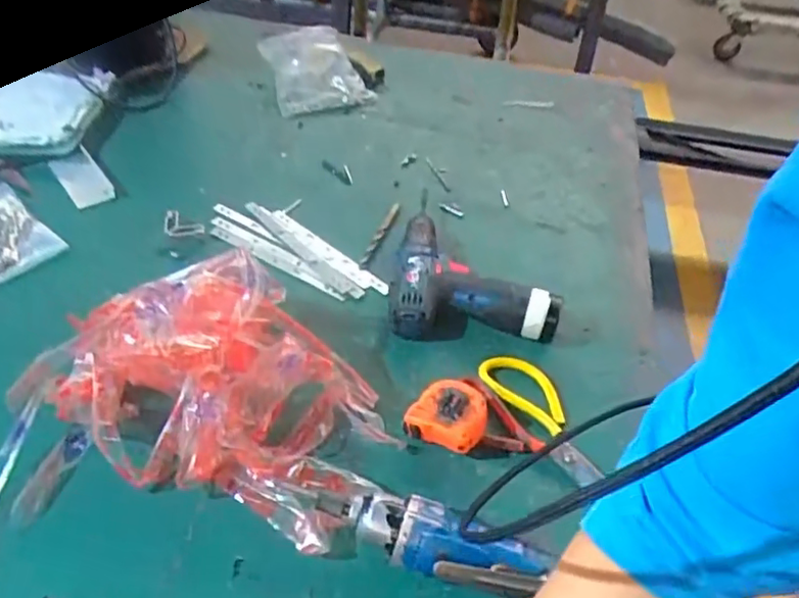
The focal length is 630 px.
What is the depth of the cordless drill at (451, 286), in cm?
74.4
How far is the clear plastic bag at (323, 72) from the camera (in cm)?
105.2
